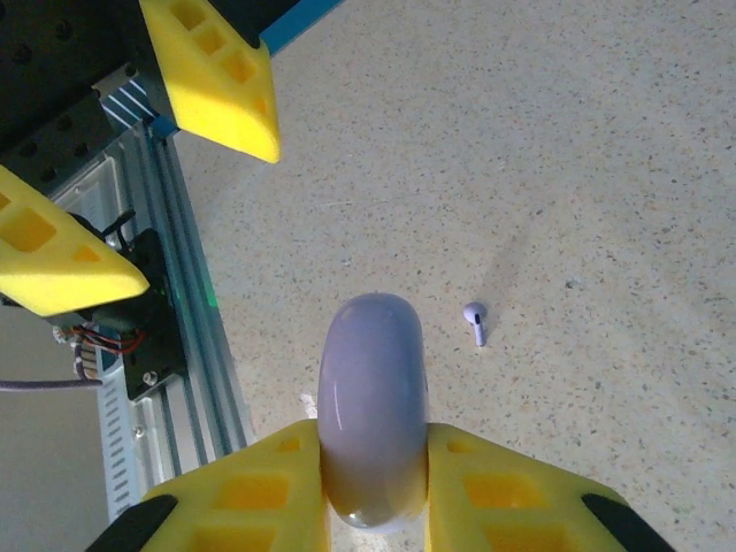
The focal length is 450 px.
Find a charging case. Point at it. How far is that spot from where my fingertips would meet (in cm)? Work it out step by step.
Where the fingertips would meet: pixel (376, 447), depth ≈ 9.3 cm
Charging case: pixel (372, 390), depth ≈ 7.9 cm
Forward = object depth - fingertip depth = 7.9 - 9.3 = -1.4 cm
Right of the fingertips ≈ -0.1 cm
Down from the fingertips ≈ -1.5 cm
Distance = sqrt(forward^2 + right^2 + down^2) = sqrt((-1.4)^2 + (-0.1)^2 + (-1.5)^2) = 2.1 cm
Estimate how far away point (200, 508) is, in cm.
6.1
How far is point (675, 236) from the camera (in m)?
0.304
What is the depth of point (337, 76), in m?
0.510
